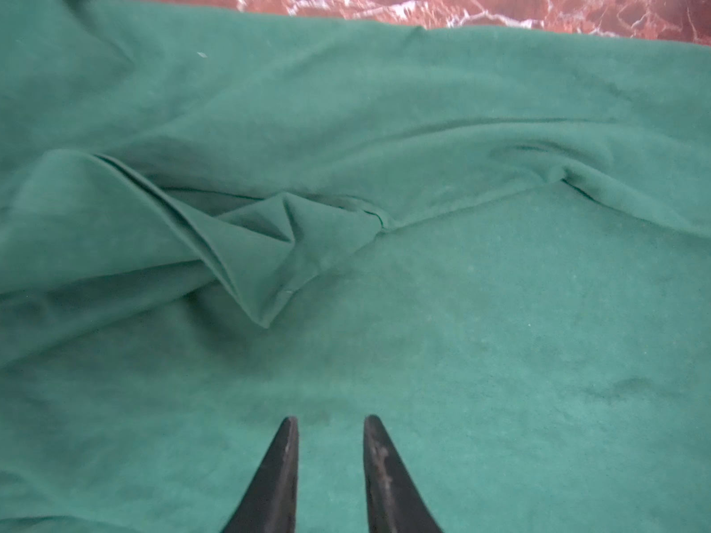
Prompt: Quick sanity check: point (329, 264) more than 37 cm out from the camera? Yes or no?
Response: No.

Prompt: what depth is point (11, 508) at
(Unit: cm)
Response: Looks like 13.4 cm.

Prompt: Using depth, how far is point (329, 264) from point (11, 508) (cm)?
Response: It's about 19.7 cm.

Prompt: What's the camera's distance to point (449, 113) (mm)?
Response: I'd estimate 206 mm.

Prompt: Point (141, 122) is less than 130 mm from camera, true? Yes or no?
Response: No.

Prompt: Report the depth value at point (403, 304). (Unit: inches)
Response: The depth is 7.2 in.

